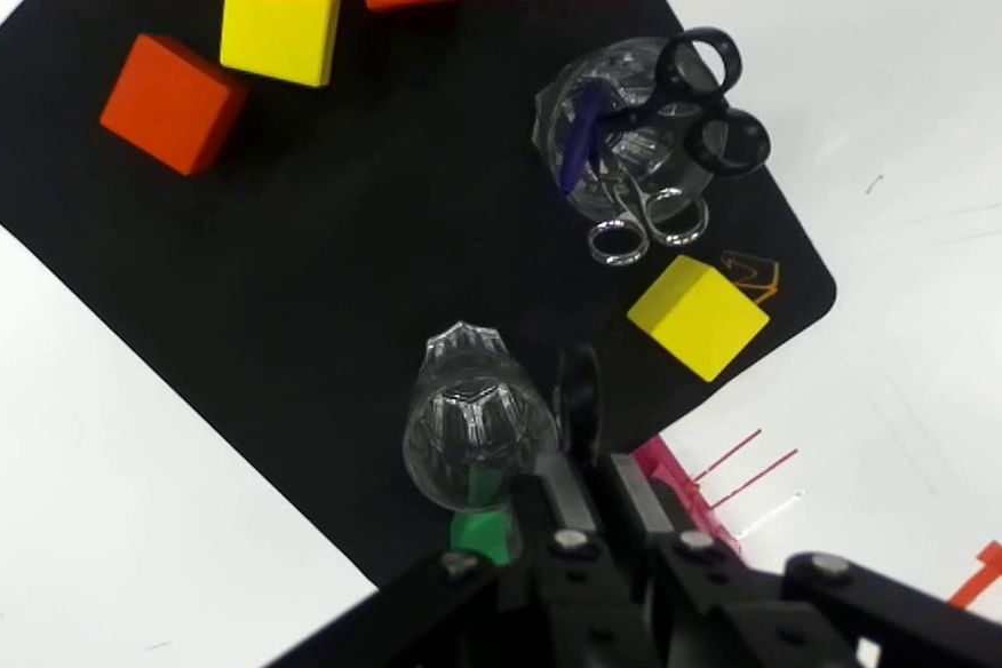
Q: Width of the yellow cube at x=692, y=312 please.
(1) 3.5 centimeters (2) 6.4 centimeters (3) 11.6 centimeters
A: 2
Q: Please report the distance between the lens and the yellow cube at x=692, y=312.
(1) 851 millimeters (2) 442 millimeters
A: 2
